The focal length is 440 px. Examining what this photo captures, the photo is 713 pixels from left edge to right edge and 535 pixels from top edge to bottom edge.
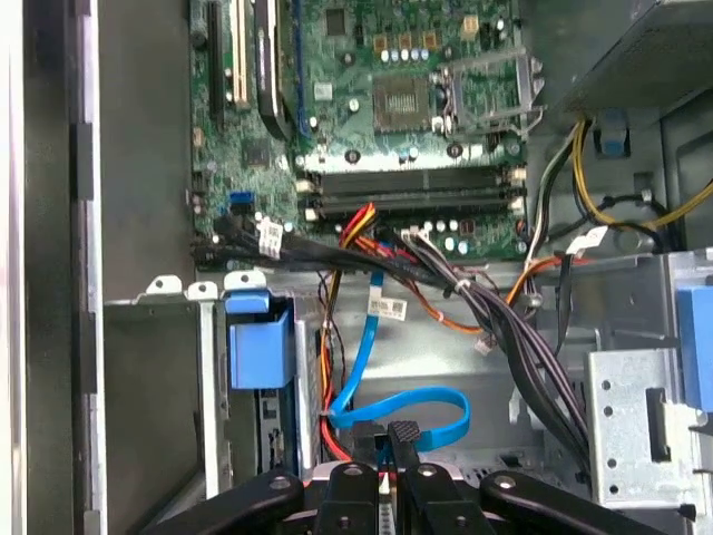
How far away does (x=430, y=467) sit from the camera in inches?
4.64

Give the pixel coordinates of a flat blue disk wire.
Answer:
[458,418]

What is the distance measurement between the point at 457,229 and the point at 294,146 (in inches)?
5.26

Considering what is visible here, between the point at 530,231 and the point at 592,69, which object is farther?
the point at 530,231

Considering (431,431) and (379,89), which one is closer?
(431,431)

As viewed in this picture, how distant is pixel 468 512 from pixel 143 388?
205mm

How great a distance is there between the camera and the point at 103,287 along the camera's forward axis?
0.176m

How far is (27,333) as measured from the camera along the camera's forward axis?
0.545 feet

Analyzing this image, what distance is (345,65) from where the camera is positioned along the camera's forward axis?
1.079 ft

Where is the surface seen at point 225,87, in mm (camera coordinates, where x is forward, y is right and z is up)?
(325, -95, 137)

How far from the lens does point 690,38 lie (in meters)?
0.210

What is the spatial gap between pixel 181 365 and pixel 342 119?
0.209 meters

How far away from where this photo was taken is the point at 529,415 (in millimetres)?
271

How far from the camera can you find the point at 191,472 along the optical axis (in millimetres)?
297

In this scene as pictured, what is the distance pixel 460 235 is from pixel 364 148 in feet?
0.310

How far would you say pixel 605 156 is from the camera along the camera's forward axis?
328 millimetres

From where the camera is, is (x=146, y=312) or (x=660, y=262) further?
(x=146, y=312)

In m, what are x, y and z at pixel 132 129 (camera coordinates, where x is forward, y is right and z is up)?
(0.237, -0.120, 0.077)
